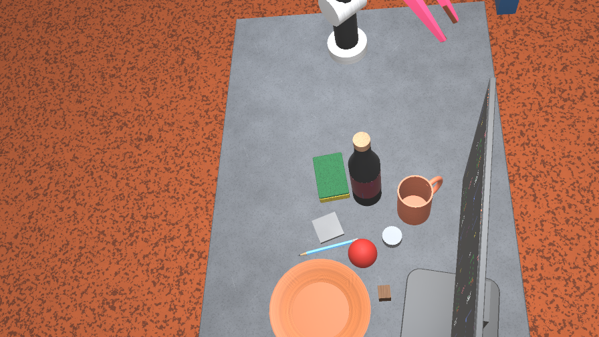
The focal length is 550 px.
### If you stretched a string from the ball at (362, 253) straight to the block at (384, 293), how long would it be? Measure in metres.
About 0.084 meters.

### Depth to the ball at (362, 253), please. Measure in metres.
About 1.032 meters.

### Determine whether the sponge at (331, 177) is located at a distance greater than 2 meters from the camera. Return a boolean.
False

### i need the depth for the bottle at (364, 171)
Measure in metres.
About 0.997 meters.

